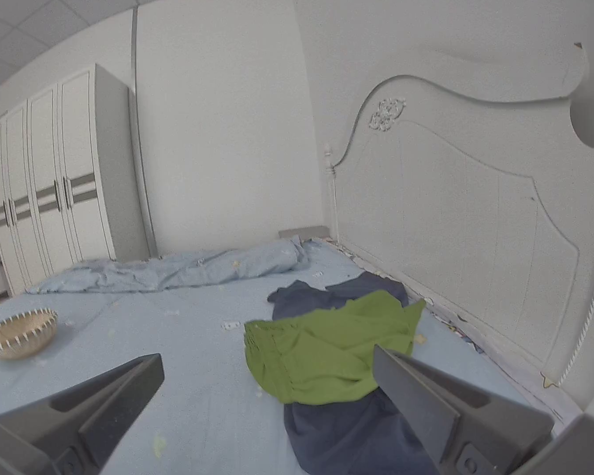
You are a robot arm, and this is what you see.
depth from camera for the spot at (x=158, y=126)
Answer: Roughly 1630 mm
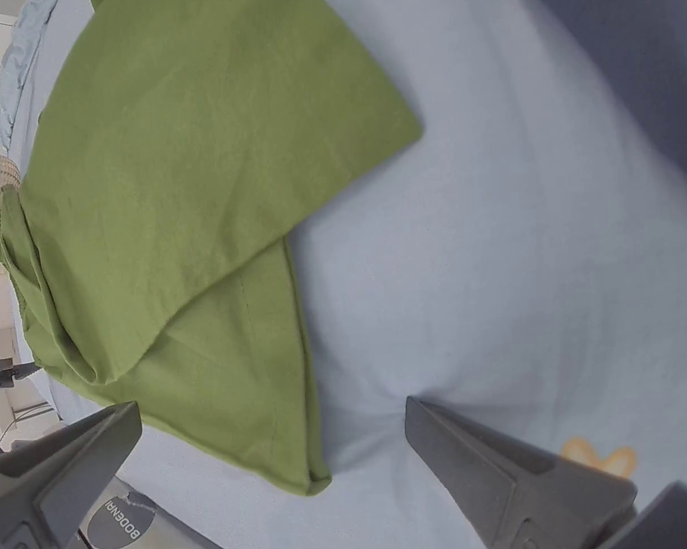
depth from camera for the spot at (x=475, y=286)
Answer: Roughly 75 mm
